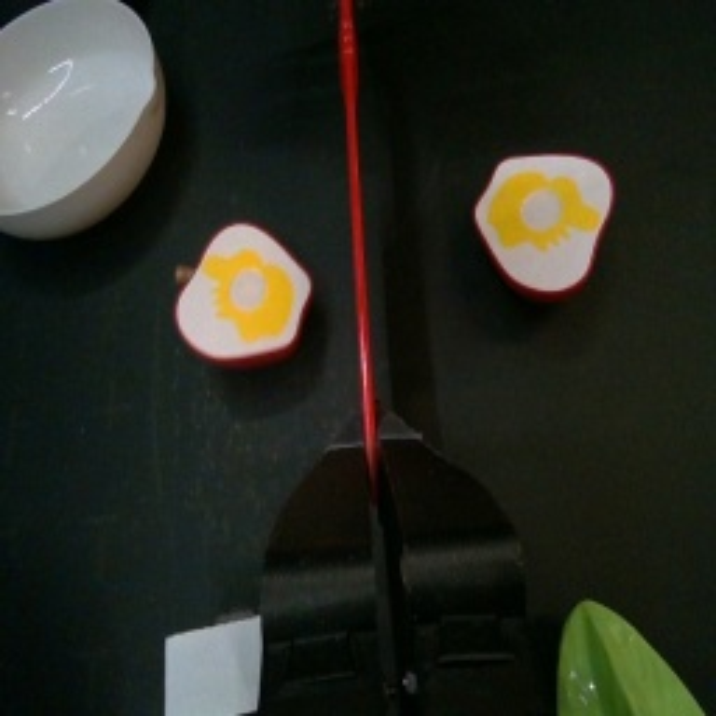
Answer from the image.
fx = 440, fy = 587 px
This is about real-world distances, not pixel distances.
Going straight from point (1, 286) to point (48, 118) covers 10.0 cm.
Out of point (208, 689) and point (191, 370), closest to the camera is point (208, 689).
Judging by eye, point (1, 286) is 25.4 cm from the camera.
